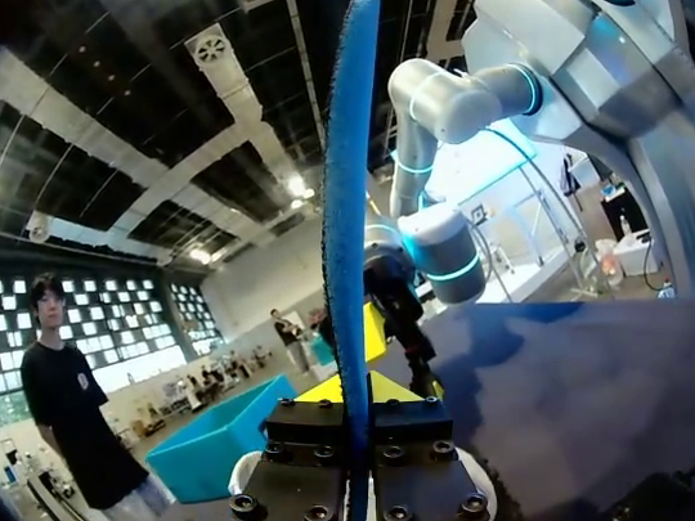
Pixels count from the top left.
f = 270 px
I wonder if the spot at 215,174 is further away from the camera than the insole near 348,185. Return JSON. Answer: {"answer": true}
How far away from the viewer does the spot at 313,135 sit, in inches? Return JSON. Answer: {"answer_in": 263.9}
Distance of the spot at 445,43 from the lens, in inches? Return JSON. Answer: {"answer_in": 181.3}
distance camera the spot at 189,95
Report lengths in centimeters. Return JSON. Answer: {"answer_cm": 403.3}
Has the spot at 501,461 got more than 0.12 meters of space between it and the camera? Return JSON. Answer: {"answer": true}
